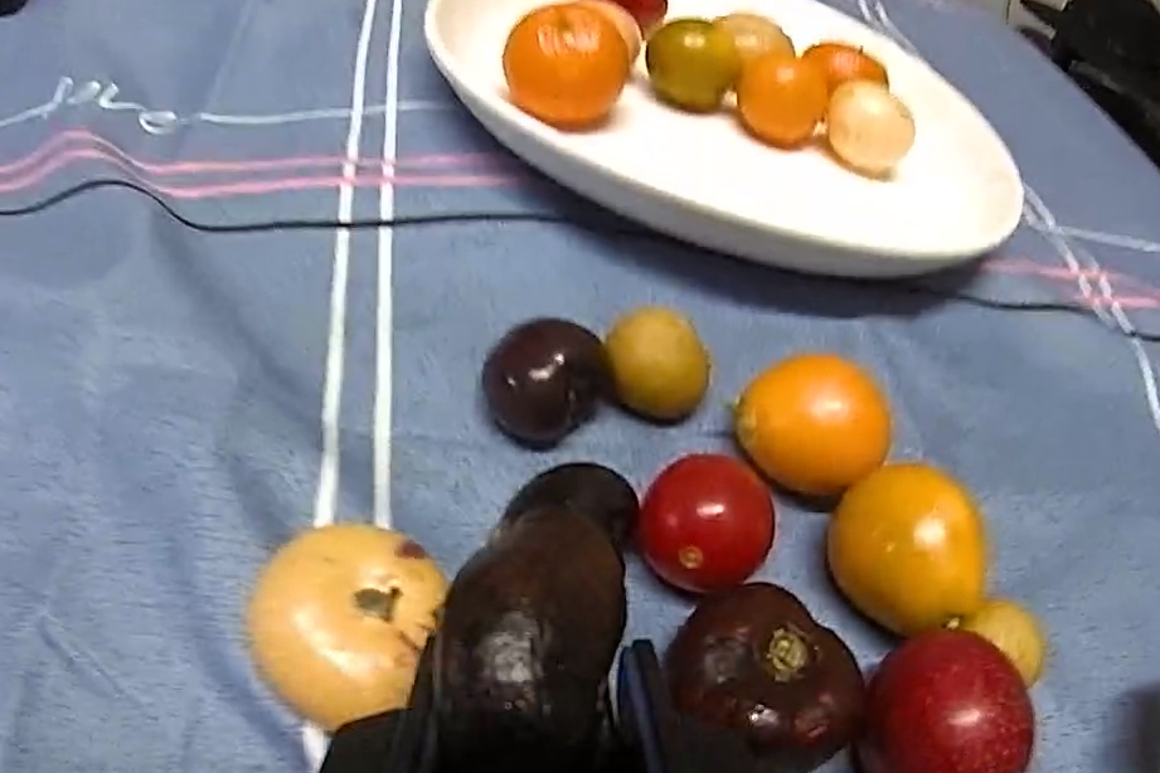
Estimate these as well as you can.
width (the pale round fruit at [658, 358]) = 25 mm
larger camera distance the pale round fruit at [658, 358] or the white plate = the white plate
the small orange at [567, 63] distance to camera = 242 mm
